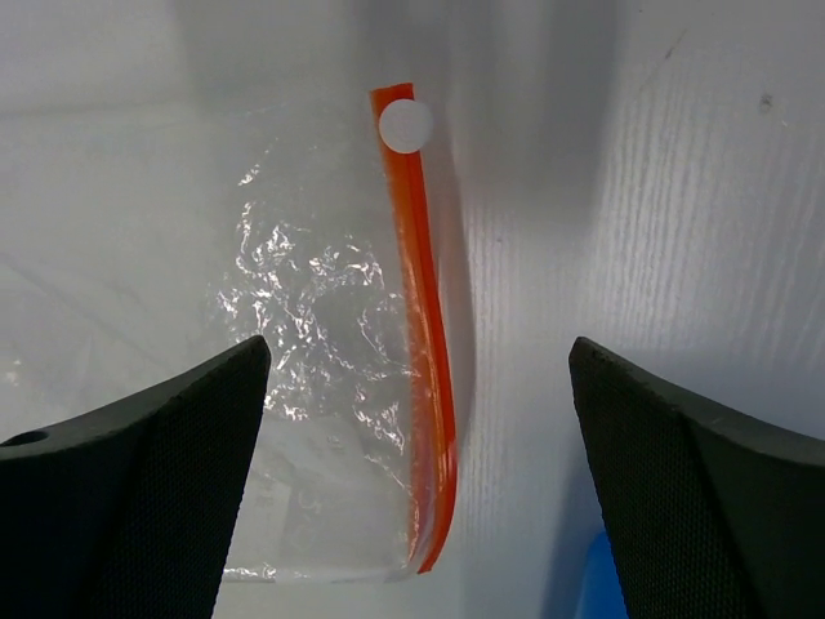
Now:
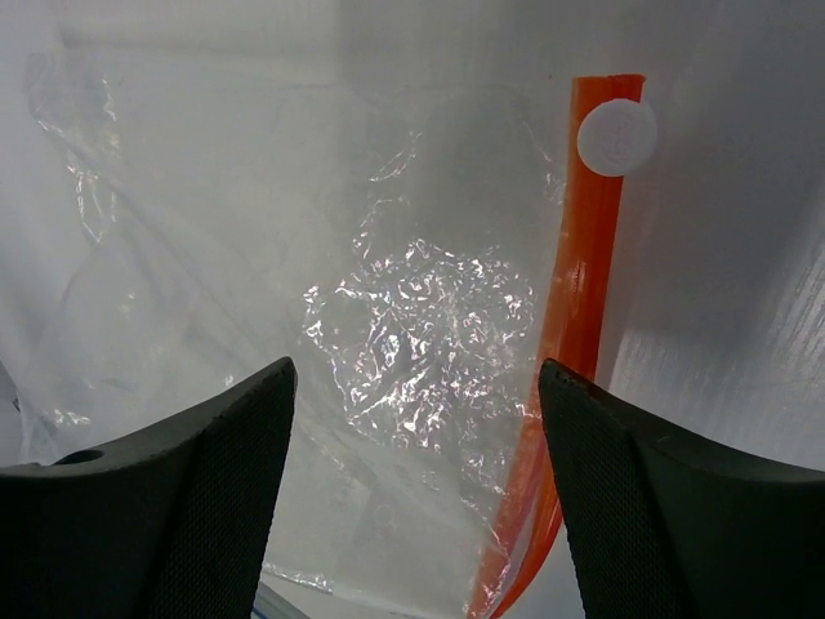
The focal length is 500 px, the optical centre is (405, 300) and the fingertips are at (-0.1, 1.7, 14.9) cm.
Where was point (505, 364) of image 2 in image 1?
[377, 328]
